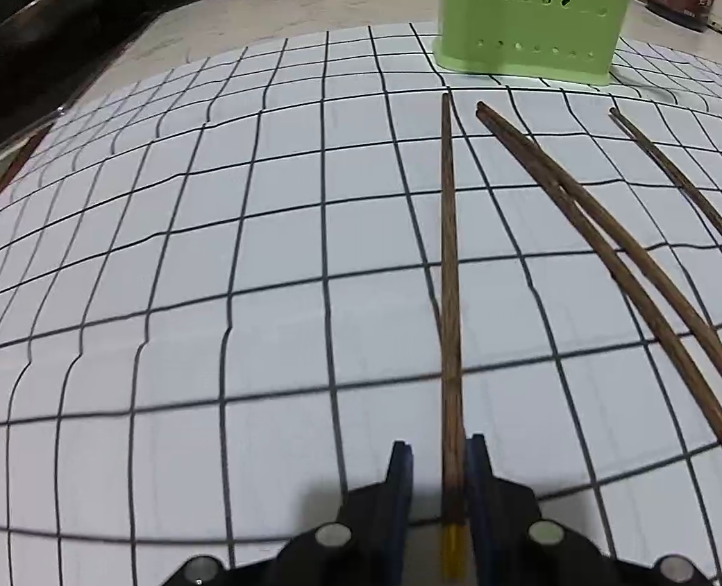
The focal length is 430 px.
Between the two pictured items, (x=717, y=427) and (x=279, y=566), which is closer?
(x=279, y=566)

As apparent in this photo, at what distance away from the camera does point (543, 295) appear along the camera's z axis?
0.156 m

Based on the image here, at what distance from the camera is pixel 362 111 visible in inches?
9.74

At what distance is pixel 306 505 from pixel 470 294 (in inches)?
3.79

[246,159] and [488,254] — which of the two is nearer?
[488,254]

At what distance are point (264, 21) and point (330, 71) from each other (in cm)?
23.8

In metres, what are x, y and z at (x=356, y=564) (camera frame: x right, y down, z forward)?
(-0.003, 0.048, 0.065)

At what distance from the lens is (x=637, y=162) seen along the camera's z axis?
0.678 feet

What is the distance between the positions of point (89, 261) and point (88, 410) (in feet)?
0.299

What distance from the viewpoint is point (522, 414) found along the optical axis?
128 millimetres

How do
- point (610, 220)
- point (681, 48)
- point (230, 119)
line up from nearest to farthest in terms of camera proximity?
point (610, 220) → point (230, 119) → point (681, 48)

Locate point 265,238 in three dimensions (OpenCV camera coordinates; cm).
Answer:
(-4.3, -2.5, 18.8)

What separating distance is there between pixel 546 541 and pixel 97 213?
273mm

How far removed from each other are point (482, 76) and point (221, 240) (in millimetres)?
214

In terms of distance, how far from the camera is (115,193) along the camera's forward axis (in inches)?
9.16

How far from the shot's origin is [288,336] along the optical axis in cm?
15.5

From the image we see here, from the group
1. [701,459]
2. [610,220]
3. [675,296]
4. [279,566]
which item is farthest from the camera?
[610,220]

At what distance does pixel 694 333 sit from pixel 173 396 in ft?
0.681

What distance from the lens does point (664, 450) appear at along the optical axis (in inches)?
4.43

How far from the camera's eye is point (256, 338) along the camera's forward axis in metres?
0.157

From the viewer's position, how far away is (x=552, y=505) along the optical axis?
0.359ft

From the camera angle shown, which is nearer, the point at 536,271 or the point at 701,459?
the point at 701,459

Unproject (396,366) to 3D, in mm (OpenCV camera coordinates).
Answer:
(12, 25, 143)
